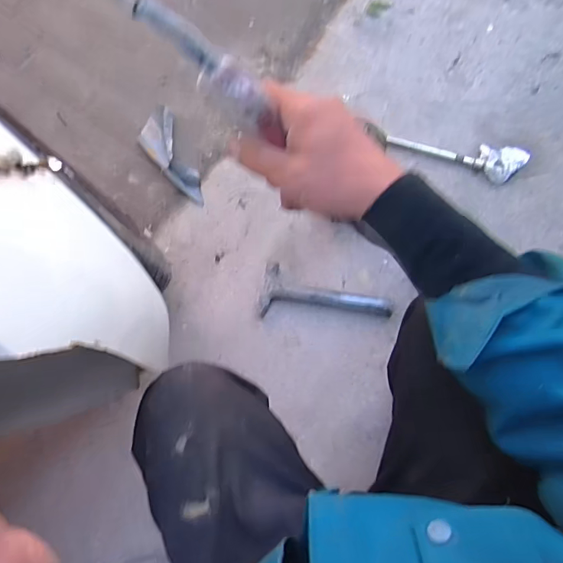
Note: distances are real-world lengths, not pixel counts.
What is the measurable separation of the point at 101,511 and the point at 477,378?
33.85 inches

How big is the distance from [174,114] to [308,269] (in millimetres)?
497

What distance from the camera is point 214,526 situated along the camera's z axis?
470 millimetres

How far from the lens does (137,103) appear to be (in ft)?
3.551

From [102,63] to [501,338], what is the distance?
114.4 centimetres

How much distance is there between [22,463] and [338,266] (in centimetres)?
77.9

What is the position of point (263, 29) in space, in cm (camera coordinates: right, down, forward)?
(-4.4, -65.7, 115.9)

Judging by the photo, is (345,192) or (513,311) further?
(345,192)

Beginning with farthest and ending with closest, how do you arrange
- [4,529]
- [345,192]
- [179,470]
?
[179,470], [345,192], [4,529]

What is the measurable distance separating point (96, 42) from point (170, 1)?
0.228 meters

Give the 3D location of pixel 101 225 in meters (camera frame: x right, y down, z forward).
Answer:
(-0.185, -0.058, 0.468)

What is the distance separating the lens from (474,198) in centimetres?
93.7

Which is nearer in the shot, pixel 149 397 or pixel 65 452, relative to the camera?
pixel 149 397

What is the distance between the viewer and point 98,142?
1094mm

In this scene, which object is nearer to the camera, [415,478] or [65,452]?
[415,478]

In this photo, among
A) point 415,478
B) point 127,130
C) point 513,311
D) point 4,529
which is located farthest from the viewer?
point 127,130

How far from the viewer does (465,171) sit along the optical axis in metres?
0.963

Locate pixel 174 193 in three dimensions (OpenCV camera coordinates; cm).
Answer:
(-25.3, -21.0, 106.8)

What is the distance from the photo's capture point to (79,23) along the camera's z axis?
112.3 cm

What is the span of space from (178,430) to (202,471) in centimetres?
5.6

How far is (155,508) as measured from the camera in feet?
1.750

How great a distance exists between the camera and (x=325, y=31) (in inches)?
45.28

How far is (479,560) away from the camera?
0.234 meters
